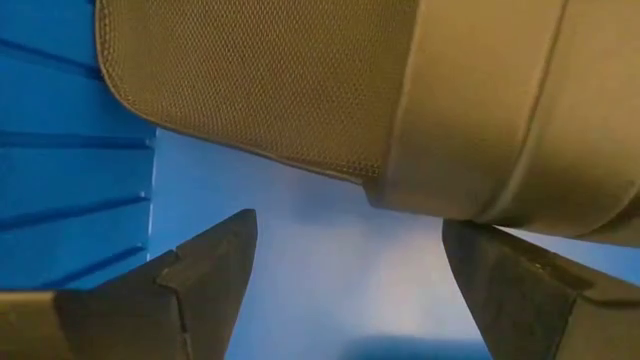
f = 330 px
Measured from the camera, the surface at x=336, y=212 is 18.1 cm away.
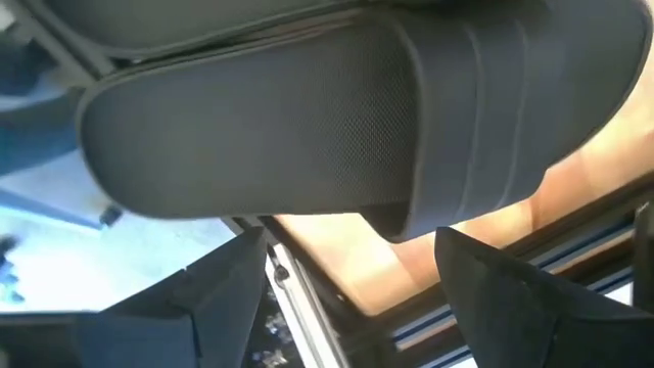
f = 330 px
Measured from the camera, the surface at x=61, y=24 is 13.8 cm away.
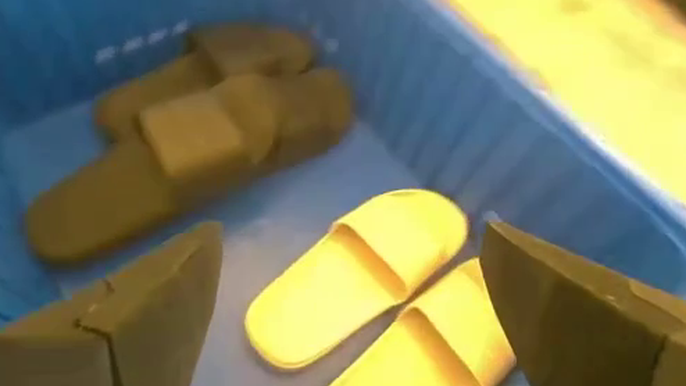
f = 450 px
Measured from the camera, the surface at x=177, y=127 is 39.9 cm away.
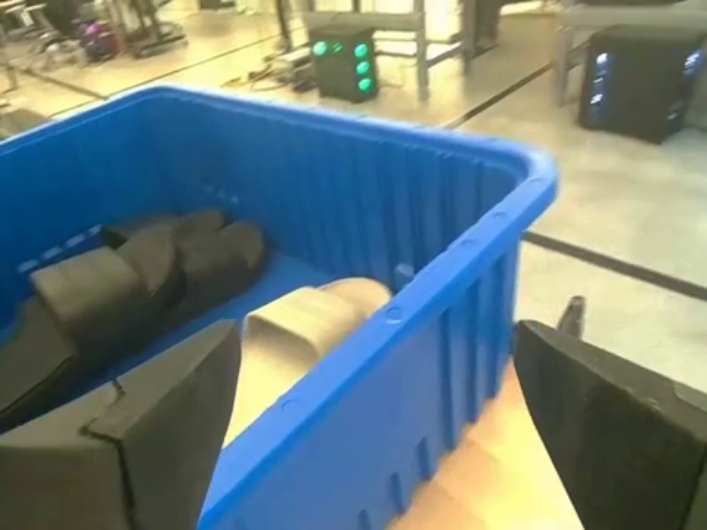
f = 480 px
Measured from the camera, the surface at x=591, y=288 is 167.6 cm away.
